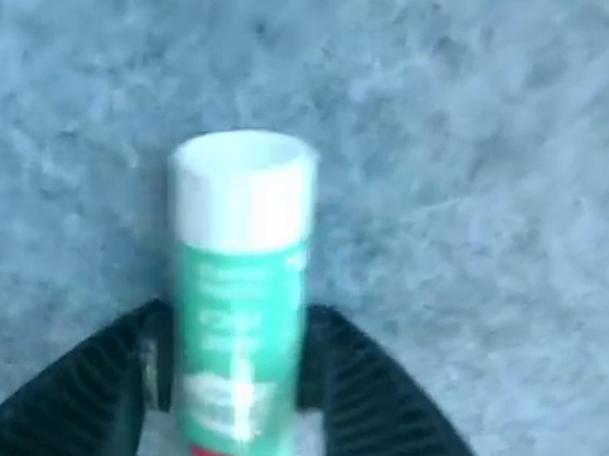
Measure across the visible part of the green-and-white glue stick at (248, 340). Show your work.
True span ≈ 1.9 cm
Opposite edges: (180, 340), (301, 340)
Span in the image = 301 - 180 = 121 px
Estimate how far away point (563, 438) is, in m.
0.129
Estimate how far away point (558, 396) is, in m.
0.125
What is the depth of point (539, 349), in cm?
12.1
